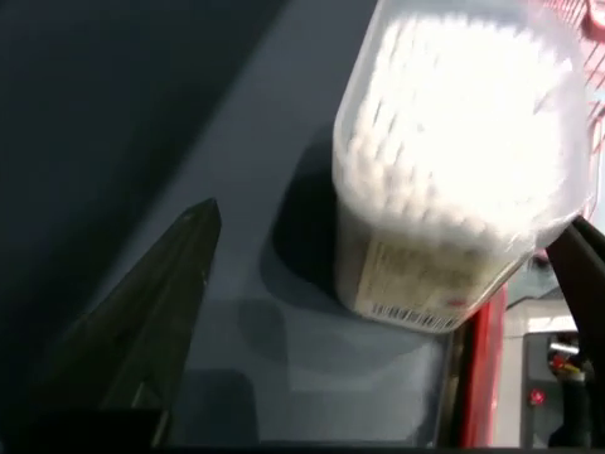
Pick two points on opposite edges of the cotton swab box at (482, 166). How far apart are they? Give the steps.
Physical span ≈ 6.4 cm
Opposite edges: (332, 166), (587, 166)
Apparent span = 587 - 332 = 255 px
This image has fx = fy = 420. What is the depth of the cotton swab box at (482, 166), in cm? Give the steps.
Depth = focal length * physical span / apparent span = 420 * 6.4 / 255 = 10.5 cm
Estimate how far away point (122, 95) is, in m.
0.212
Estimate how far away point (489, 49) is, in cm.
11.6
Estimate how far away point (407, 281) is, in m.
0.121
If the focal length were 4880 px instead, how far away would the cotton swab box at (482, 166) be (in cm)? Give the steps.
Depth = focal length * physical span / apparent span = 4880 * 6.4 / 255 = 122.5 cm
